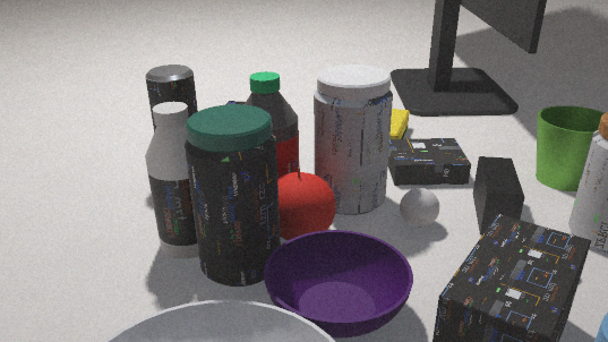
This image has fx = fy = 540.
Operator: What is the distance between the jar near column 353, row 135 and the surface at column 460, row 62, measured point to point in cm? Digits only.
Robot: 63.0
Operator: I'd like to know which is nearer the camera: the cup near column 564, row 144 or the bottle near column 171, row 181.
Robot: bottle
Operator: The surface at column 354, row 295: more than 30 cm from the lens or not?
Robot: Yes
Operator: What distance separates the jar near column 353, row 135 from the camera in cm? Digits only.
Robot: 52.5
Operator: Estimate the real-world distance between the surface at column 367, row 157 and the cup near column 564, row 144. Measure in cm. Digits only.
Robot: 22.1
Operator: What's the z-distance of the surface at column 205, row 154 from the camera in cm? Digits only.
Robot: 41.0
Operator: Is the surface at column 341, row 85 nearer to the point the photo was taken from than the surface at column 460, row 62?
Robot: Yes
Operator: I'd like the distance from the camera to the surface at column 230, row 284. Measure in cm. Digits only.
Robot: 46.1
